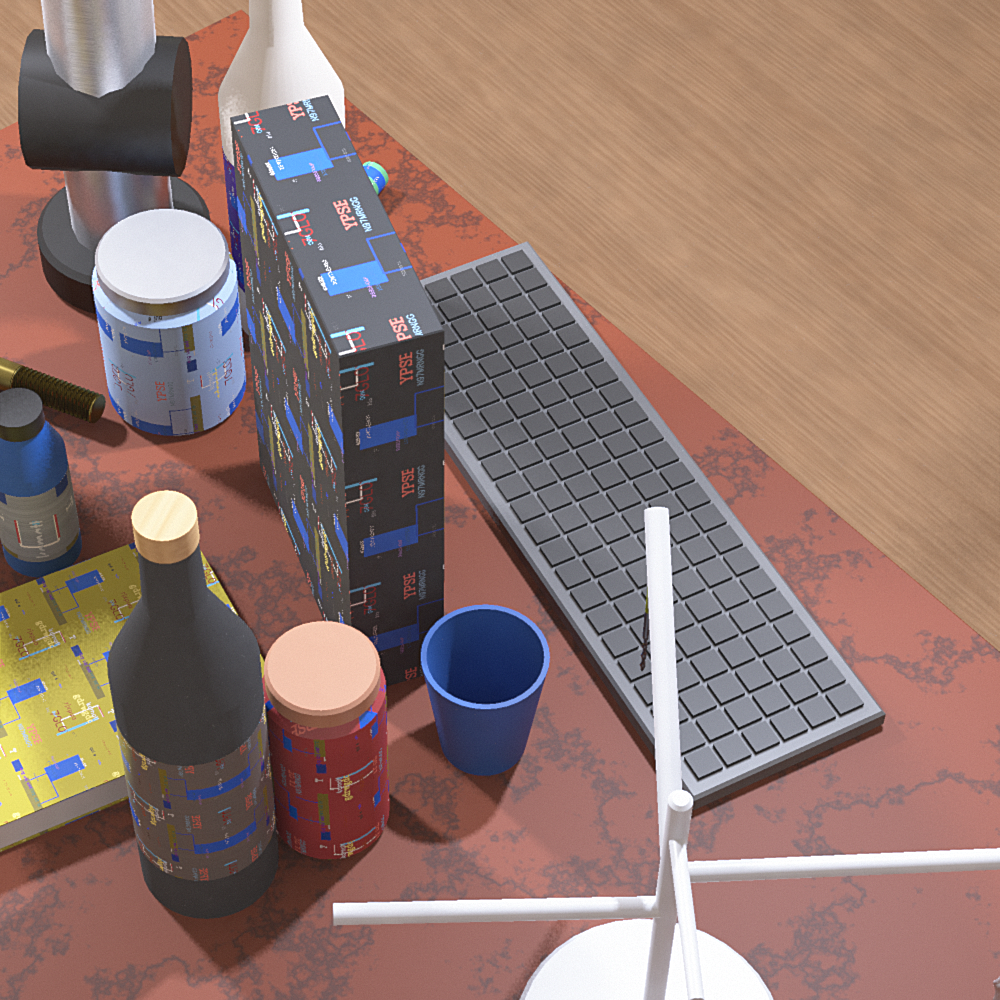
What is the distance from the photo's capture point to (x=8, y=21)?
3.011m

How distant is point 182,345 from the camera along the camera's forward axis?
1526 mm

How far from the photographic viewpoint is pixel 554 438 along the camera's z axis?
1.576m

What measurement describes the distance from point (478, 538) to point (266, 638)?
0.484ft

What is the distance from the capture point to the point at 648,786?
1.433 m

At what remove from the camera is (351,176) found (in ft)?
4.356

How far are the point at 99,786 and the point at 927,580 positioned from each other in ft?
4.175

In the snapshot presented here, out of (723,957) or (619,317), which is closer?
(723,957)

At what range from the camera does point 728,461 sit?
5.214ft

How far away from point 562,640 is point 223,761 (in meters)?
0.296

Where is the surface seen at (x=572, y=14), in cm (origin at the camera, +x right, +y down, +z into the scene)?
(8.7, -58.5, 303.8)

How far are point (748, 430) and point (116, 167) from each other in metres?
1.163

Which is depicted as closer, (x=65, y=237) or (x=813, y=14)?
(x=65, y=237)

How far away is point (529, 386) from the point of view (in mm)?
1605

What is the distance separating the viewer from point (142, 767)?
1272 millimetres

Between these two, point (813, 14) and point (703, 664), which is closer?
point (703, 664)

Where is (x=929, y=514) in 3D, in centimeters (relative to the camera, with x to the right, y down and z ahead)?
(43.5, 1.5, 254.9)
